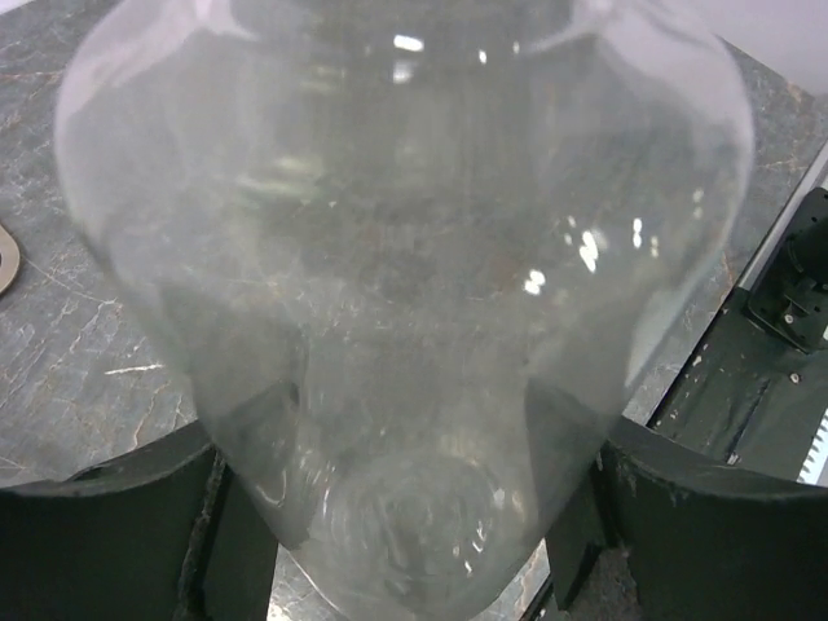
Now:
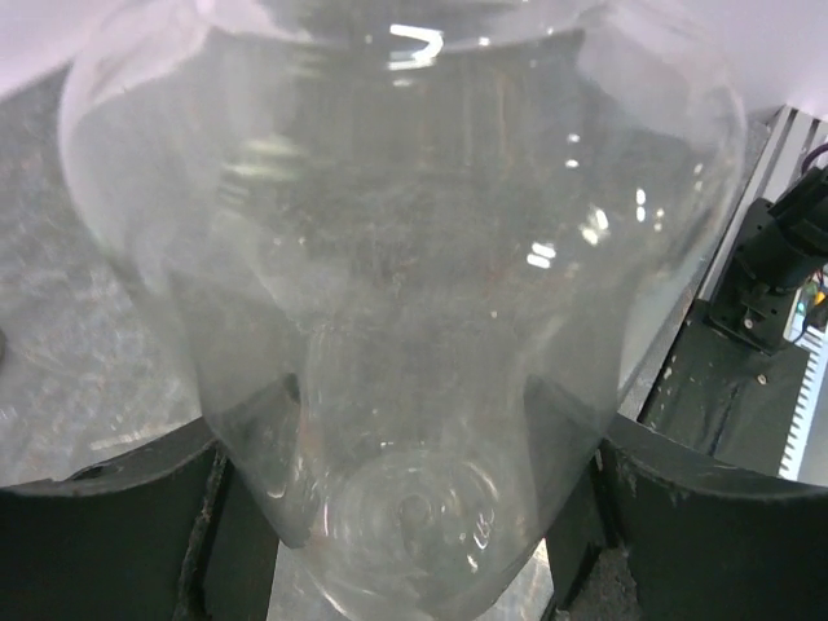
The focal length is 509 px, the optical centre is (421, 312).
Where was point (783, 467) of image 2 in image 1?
[804, 469]
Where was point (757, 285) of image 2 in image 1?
[803, 279]
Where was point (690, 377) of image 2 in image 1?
[720, 367]
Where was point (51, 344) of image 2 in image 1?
[71, 267]
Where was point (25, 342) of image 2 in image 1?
[45, 262]
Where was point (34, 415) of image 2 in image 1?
[51, 337]
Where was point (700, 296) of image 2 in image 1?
[741, 285]
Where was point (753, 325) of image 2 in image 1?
[793, 321]
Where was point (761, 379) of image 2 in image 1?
[794, 378]
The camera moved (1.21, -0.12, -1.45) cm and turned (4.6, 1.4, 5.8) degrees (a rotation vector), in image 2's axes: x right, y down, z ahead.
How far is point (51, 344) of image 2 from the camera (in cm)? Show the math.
Same point in image 1: (71, 267)
Lens distortion: small
Corrected for the turn = (71, 267) rotated by (-4.6, -1.4, -5.8) degrees = (52, 344)
Shift in x = 52 − 51 = 1 px, too small to triangulate
Depth by eye ≈ 40.5 cm
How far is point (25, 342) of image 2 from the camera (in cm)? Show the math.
Same point in image 1: (45, 262)
Lens distortion: small
Corrected for the turn = (45, 262) rotated by (-4.6, -1.4, -5.8) degrees = (25, 342)
Shift in x = 25 − 25 = 0 px, too small to triangulate
Depth by eye ≈ 40.4 cm
